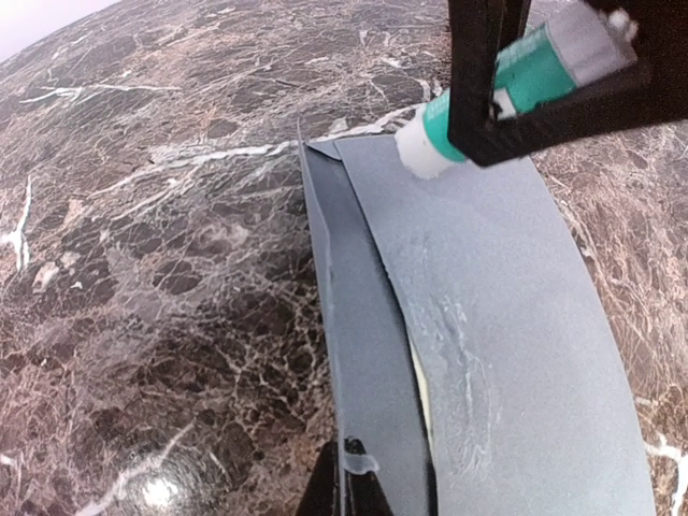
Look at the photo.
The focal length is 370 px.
Report the point-to-point distance between pixel (532, 290) and pixel (246, 326). (in centimeters) A rough figure will do. Answer in JSON.
=> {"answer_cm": 10}
What depth does the camera see pixel (262, 225) at? (in centimeters) A rough figure will do. Answer in JSON.
=> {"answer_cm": 14}
Which is closer: pixel (296, 151), pixel (616, 345)? Answer in JSON.
=> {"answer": "pixel (616, 345)"}
please estimate depth for pixel (546, 497)
(in centimeters) A rough figure will do. Answer in JSON.
=> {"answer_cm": 9}
How far away from the viewer does pixel (246, 326) sit? (in centimeters) A rough figure will do. Answer in JSON.
=> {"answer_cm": 12}
